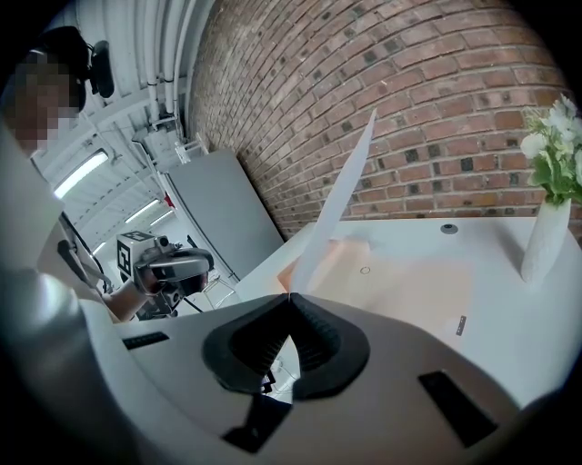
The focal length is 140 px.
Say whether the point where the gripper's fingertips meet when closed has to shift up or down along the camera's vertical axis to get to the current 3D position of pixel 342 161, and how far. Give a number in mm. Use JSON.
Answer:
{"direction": "up", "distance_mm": 341}

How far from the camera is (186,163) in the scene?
0.73 metres

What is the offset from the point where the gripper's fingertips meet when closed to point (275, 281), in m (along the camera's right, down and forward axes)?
(-0.062, 0.157, 0.432)

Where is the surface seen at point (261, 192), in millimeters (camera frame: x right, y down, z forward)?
(-260, -313, 1134)

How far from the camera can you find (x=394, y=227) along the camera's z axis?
0.46 meters

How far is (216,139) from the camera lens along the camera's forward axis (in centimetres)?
112.6

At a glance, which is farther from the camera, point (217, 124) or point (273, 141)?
point (217, 124)

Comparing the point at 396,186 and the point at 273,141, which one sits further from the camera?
the point at 273,141

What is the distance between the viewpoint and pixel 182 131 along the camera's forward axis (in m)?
1.47

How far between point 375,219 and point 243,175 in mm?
936

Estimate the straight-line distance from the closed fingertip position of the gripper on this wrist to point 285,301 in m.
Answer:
0.009

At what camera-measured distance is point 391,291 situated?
0.889ft

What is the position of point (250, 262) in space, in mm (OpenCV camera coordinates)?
(-320, 257, 1020)

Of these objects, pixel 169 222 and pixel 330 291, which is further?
pixel 169 222

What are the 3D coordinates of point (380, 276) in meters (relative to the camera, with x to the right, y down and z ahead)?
(0.238, 0.126, 0.322)

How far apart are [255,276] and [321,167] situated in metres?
0.61

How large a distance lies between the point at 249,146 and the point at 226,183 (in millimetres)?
308

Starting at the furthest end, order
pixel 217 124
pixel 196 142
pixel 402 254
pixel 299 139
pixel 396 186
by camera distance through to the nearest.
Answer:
pixel 196 142 > pixel 217 124 > pixel 299 139 > pixel 396 186 > pixel 402 254

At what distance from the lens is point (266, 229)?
1.12m

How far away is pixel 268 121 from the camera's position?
2.080ft

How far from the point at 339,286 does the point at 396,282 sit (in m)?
0.15

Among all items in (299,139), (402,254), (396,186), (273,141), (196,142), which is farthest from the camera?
(196,142)

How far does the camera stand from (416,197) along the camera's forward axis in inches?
15.48

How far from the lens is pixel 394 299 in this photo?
0.823 ft

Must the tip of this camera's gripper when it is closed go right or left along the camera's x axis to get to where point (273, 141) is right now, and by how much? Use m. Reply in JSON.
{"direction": "left", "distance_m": 0.100}

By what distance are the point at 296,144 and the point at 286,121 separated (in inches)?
4.99

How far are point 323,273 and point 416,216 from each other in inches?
16.95
